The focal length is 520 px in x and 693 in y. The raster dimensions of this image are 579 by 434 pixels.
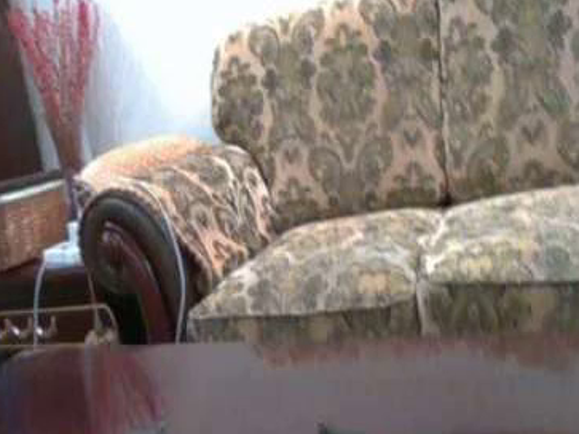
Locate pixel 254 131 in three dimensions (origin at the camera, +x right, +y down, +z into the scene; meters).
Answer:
(-0.124, -0.211, 1.755)

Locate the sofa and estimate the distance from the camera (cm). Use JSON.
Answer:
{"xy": [468, 125], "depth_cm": 152.2}

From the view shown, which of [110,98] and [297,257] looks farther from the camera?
[110,98]

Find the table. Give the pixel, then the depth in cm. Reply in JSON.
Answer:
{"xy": [340, 398], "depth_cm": 53.9}

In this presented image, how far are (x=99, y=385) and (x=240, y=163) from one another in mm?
1065

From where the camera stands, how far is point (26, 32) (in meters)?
2.167

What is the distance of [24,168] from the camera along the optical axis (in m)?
2.444

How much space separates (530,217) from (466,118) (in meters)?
0.416

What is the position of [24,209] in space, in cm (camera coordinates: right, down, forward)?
(-90.2, -2.2, 166.5)

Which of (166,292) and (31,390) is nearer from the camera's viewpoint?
(31,390)

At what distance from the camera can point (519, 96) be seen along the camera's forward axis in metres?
1.478

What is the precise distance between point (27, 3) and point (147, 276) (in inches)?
67.23

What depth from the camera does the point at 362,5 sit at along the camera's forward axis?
1.657 m

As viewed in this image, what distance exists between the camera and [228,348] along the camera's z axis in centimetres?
72.6

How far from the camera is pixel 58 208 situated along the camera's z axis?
1.794 m

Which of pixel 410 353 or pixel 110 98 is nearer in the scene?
pixel 410 353

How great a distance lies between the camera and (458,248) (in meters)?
1.096

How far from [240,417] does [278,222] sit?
1178mm

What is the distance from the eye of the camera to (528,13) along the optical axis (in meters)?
1.482
